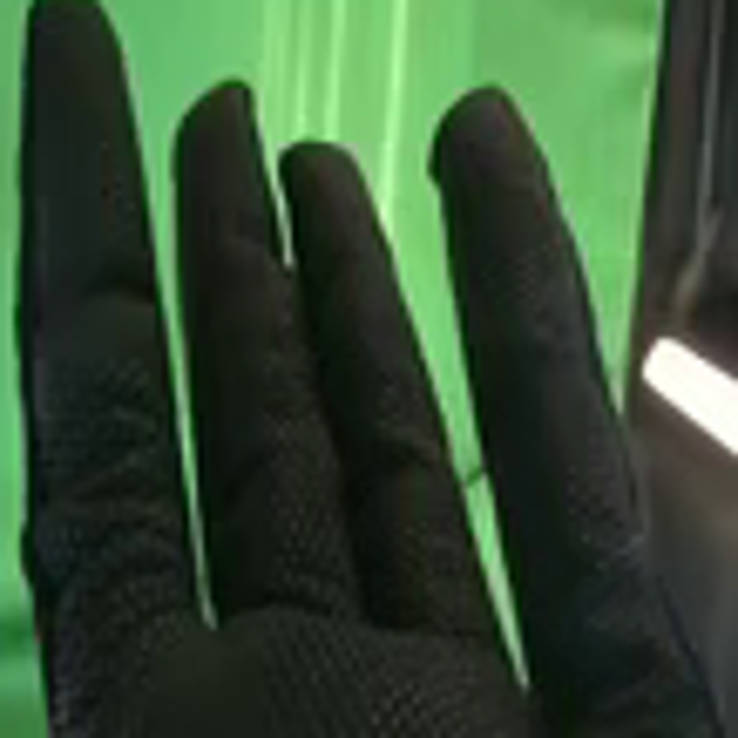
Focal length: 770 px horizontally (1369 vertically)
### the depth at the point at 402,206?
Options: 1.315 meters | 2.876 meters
1.315 meters

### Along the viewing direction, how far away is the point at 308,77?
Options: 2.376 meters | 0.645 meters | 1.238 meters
1.238 meters

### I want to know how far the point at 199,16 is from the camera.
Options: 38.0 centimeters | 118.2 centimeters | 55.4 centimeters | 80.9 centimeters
118.2 centimeters

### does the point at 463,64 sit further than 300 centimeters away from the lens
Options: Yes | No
No

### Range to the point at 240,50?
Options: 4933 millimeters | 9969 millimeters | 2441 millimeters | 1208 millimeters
1208 millimeters

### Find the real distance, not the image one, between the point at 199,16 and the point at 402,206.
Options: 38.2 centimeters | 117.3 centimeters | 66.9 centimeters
38.2 centimeters

